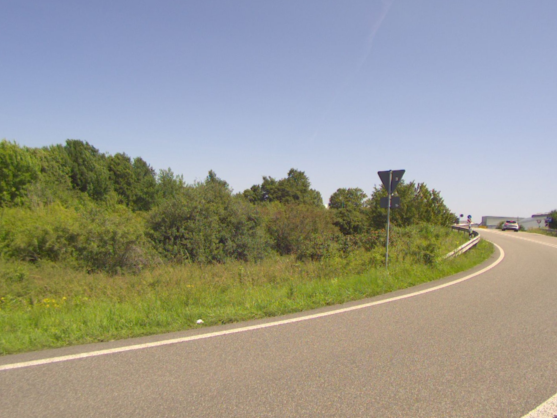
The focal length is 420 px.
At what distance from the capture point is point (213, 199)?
2397 cm

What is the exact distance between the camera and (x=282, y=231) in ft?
97.1

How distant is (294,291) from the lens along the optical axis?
29.6 feet

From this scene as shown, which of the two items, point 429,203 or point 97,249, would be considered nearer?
point 97,249

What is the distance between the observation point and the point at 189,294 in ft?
28.3

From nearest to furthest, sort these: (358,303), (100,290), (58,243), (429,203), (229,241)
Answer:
1. (358,303)
2. (100,290)
3. (58,243)
4. (229,241)
5. (429,203)

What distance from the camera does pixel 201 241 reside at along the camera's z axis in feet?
67.4

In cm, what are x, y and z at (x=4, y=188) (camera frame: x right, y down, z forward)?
(-3435, -257, 4939)

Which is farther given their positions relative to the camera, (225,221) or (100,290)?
(225,221)

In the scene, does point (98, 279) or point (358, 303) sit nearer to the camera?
point (358, 303)

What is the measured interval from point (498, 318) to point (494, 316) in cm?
9

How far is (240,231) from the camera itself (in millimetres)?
22119

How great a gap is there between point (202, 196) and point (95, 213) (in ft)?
21.0

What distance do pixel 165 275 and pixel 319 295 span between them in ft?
14.0

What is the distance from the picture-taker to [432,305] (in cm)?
811

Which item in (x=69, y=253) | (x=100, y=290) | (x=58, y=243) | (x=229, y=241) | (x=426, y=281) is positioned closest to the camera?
(x=100, y=290)

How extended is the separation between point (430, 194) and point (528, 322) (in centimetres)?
3444

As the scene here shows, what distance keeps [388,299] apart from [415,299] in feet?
1.84

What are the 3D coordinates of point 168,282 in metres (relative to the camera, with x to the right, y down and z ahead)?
(-2.64, 1.70, 9.77)

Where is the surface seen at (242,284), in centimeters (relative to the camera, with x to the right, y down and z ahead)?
(-92, 180, 1020)

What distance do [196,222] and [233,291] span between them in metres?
11.8

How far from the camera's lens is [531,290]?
1020cm

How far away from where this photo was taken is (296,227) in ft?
93.6
